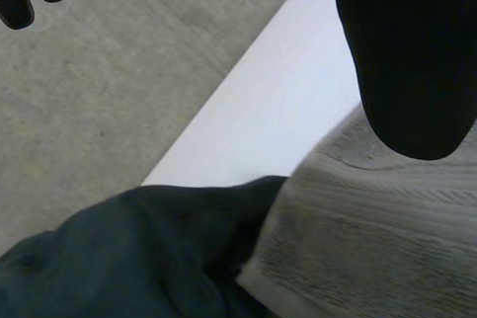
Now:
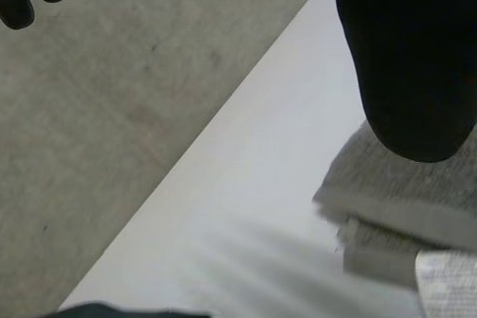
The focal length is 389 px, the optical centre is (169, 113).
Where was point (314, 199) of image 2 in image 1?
hidden
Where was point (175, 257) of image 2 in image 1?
[247, 148]
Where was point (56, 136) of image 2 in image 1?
[109, 40]
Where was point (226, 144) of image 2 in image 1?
[293, 39]
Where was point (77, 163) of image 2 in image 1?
[131, 68]
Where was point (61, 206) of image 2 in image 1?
[117, 112]
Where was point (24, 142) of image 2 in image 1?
[76, 46]
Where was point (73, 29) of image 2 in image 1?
out of view
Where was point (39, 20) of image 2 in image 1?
out of view
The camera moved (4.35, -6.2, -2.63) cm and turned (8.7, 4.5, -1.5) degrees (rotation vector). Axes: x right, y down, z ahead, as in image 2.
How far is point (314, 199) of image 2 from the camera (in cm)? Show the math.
In image 1: hidden, so can't triangulate
Depth by eye ≈ 34.0 cm
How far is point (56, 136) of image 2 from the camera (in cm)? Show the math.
In image 1: (109, 40)
Lens distortion: small
Corrected for the turn = (109, 40) rotated by (-8.7, -4.5, 1.5) degrees = (80, 97)
Parallax in y = 97 - 136 = -39 px
Pixels from centre = 97 - 113 = -16 px
Depth = (focal length · move down - pixels from centre · move ahead) / parallax = (389 · (-6.2) - (-16) · (-2.63)) / (-39) = (-2411.8 - 42.08) / (-39) = -2453.88 / (-39) = 62.9 cm
